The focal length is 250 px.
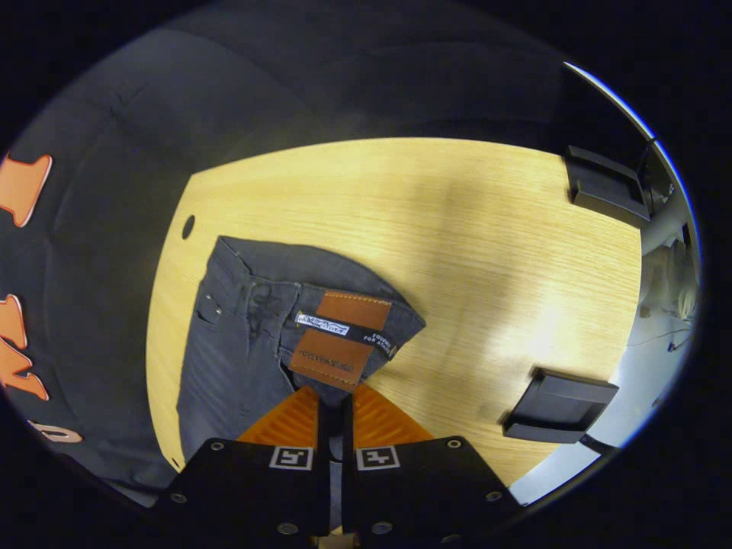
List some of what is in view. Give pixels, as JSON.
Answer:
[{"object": "waist", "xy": [314, 335]}]

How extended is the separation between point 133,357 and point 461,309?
2.430ft

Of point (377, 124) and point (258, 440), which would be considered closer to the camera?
point (258, 440)

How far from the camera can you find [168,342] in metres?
0.347

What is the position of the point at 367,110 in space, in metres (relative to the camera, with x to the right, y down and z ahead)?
(0.030, -0.584, 0.608)

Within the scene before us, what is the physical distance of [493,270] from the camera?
166mm

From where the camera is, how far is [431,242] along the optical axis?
0.191 meters

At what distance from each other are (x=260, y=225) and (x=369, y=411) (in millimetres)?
268

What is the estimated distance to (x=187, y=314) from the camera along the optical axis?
0.322 metres

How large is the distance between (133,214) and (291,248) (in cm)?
44.9

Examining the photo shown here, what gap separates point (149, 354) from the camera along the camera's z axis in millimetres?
405

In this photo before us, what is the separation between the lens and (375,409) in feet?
0.343

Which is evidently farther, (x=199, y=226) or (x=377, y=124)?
(x=377, y=124)

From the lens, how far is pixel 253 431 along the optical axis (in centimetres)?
7.6

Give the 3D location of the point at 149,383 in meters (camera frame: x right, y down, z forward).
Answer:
(-0.566, 0.338, 0.397)

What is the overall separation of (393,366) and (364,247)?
116 millimetres

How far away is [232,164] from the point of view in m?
0.358
